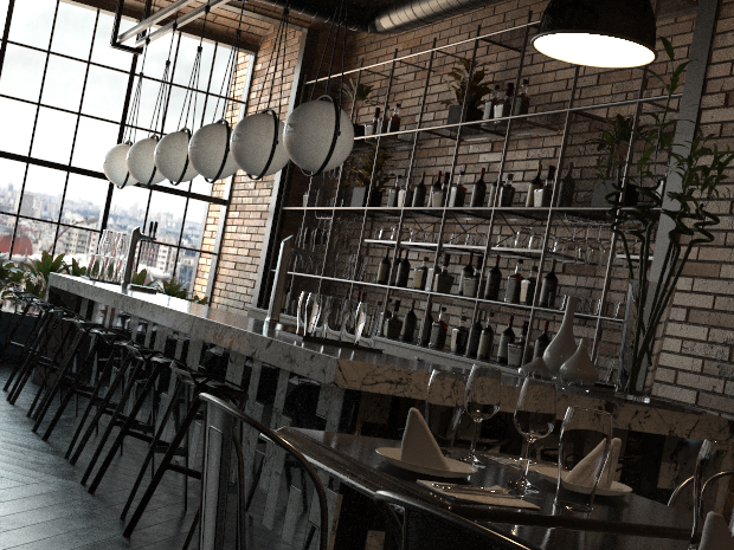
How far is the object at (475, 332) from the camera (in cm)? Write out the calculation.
Edge pixels: (479, 311), (469, 358)
Real size ≈ 30.2 cm
Size in the image = √((479 − 469)² + (358 − 311)²) = 48 px
Focal length ≈ 1050 px
Distance = focal length × real size ÷ size in the image = 1050 × 30.2 ÷ 48 = 660.6 cm
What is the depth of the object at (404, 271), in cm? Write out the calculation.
Edge pixels: (407, 251), (400, 287)
Real size ≈ 26.8 cm
Size in the image = √((407 − 400)² + (287 − 251)²) = 37 px
Distance = focal length × real size ÷ size in the image = 1050 × 26.8 ÷ 37 = 760.5 cm
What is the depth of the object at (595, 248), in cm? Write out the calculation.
Edge pixels: (600, 223), (598, 266)
Real size ≈ 24.1 cm
Size in the image = √((600 − 598)² + (266 − 223)²) = 43 px
Distance = focal length × real size ÷ size in the image = 1050 × 24.1 ÷ 43 = 588.5 cm
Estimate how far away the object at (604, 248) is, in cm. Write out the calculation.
Edge pixels: (605, 224), (600, 272)
Real size ≈ 26.5 cm
Size in the image = √((605 − 600)² + (272 − 224)²) = 48 px
Distance = focal length × real size ÷ size in the image = 1050 × 26.5 ÷ 48 = 579.7 cm
